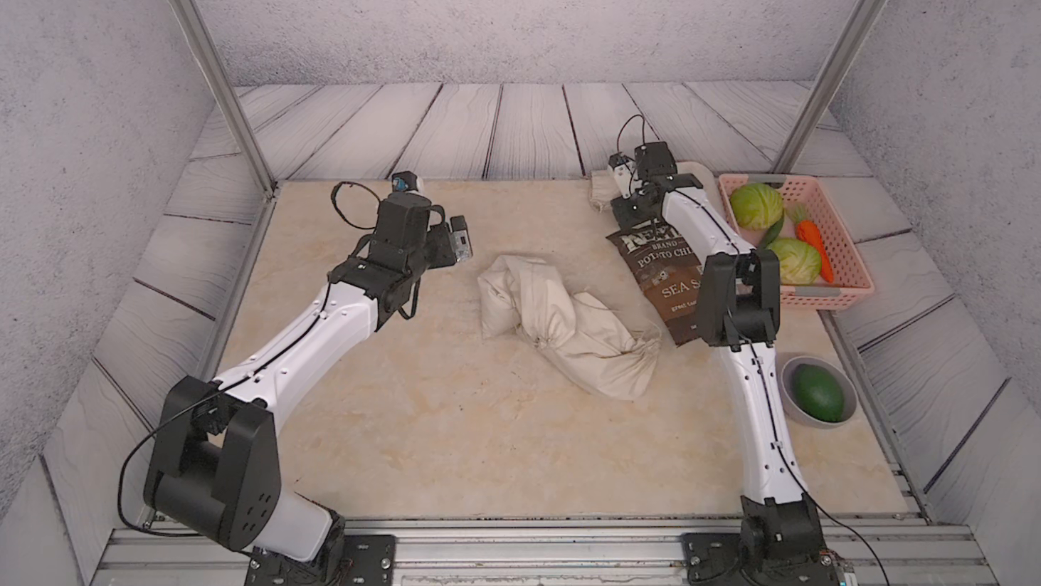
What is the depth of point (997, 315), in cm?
72.7
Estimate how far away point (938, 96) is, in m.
0.816
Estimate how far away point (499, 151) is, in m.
1.216
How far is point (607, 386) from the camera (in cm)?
85.9
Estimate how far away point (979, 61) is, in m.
0.745
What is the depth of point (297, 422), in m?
0.884
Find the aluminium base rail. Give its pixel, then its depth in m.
(462, 557), 0.762 m
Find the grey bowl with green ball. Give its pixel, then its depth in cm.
(820, 391), 84.8 cm
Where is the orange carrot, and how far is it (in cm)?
(807, 231), 110.1 cm
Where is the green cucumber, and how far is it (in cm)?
(772, 232), 111.7 cm
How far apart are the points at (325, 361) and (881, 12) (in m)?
1.059
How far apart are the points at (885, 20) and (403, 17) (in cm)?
84.4
